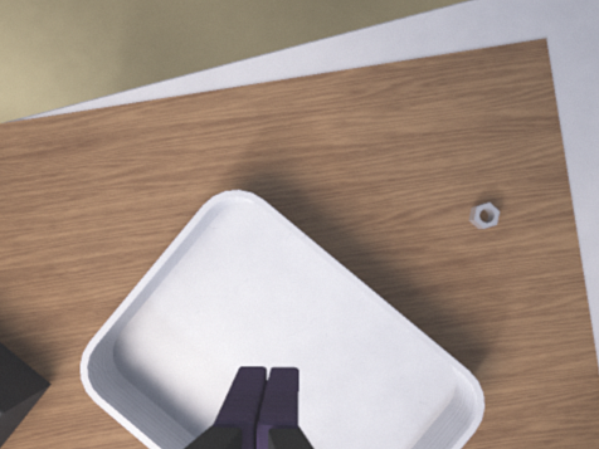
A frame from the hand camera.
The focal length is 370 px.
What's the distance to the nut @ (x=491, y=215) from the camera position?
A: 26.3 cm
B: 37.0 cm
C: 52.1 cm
A
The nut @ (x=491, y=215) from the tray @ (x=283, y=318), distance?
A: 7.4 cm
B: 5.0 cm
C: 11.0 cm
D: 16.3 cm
D
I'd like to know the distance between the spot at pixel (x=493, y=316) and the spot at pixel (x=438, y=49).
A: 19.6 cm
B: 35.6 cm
A
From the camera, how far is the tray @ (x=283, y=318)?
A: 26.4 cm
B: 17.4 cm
A
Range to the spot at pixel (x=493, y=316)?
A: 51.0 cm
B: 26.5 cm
B
